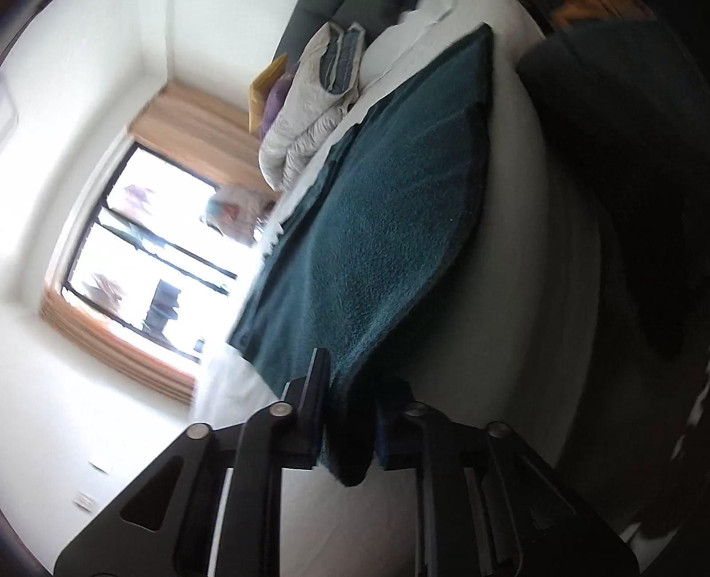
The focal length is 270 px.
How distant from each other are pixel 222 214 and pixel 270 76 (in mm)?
1348

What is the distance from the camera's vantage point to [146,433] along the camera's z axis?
1.26 metres

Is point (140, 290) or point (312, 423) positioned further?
point (140, 290)

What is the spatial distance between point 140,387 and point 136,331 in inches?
25.15

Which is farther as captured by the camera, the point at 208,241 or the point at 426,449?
the point at 208,241

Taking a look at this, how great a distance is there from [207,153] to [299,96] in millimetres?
1896

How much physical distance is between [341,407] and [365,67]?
1.47 meters

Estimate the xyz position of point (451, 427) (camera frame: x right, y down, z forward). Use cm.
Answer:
(2.9, 3.9, 6.7)

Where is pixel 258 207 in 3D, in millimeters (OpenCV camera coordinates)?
(-842, -749, 2395)

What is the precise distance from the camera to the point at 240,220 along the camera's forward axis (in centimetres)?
232.7

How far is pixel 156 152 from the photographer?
2270 millimetres

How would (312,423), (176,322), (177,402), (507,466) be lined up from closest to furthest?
1. (507,466)
2. (312,423)
3. (177,402)
4. (176,322)

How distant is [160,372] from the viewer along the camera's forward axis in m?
1.98

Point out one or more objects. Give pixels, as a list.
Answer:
- sweater (391, 231)

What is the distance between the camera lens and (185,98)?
224.9cm

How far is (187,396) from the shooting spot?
205.7 centimetres

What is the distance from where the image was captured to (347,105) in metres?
1.05

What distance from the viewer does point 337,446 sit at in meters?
0.08
